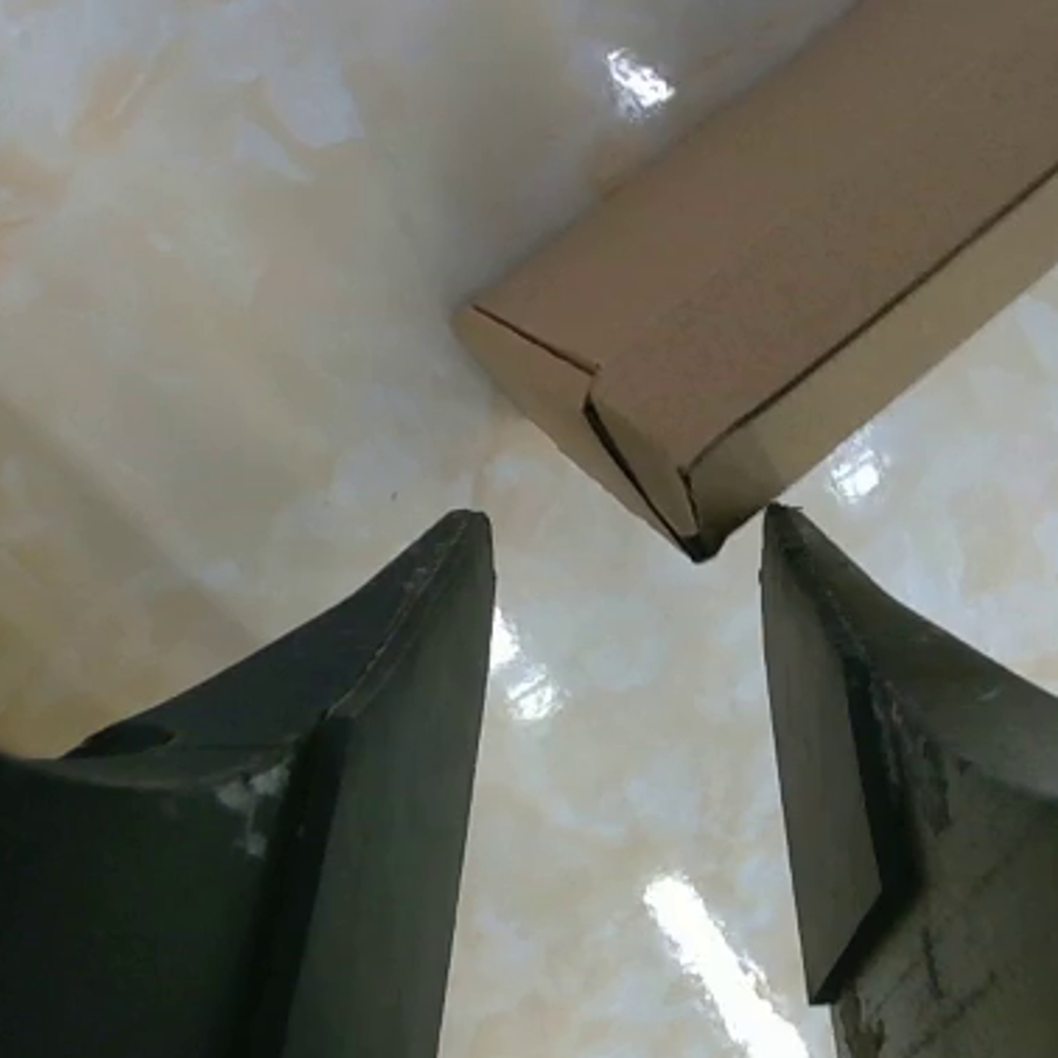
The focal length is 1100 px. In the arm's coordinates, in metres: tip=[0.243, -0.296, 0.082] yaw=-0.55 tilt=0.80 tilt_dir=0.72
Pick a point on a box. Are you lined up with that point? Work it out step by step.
Box: at (779, 275)
Where the gripper would land if it went straight down: (526, 456)
Gap right in the picture ≈ 0.012 m
Gap up in the picture ≈ 0.036 m
Picture right, in the arm's axes = (cos(yaw), sin(yaw)) = (cos(-0.55), sin(-0.55)) = (0.853, -0.523)
Picture up, in the arm's axes = (-sin(yaw), cos(yaw)) = (0.523, 0.853)
Move = gap right × picture right + gap up × picture up = 0.012 × (0.853, -0.523) + 0.036 × (0.523, 0.853) = (0.029, 0.024) m
Goal = tip + move = (0.243, -0.296) + (0.029, 0.024) = (0.272, -0.272) m
Distance to move = √(0.029² + 0.024²) = 0.038 m
Lined up (within 0.02 m)? 0.038 ≥ 0.02, so no
